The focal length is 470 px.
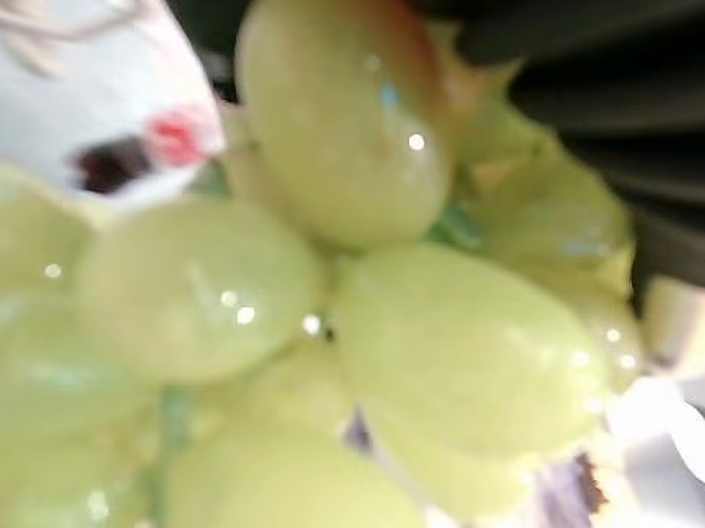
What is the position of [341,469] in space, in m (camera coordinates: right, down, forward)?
(-0.002, 0.032, 0.071)

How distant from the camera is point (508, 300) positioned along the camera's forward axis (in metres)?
0.068

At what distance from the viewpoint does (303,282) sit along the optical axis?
7.0 cm

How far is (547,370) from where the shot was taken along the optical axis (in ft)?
0.212

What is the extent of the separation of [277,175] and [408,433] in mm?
47

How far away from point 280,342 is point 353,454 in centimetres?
2.3

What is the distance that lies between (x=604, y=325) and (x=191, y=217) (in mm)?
67

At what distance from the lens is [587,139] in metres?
0.062

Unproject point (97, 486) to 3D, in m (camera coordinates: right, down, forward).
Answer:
(-0.036, 0.032, 0.068)

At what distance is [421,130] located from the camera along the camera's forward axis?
0.065m

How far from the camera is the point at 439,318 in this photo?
2.69 inches

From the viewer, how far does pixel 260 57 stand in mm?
65

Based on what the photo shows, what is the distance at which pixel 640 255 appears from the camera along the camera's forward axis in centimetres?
7.3

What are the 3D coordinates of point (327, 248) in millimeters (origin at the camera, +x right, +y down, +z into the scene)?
(-4, -2, 76)

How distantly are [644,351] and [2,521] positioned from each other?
0.324 ft

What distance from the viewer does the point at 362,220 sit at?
2.86 inches

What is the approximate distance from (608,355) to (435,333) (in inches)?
1.16
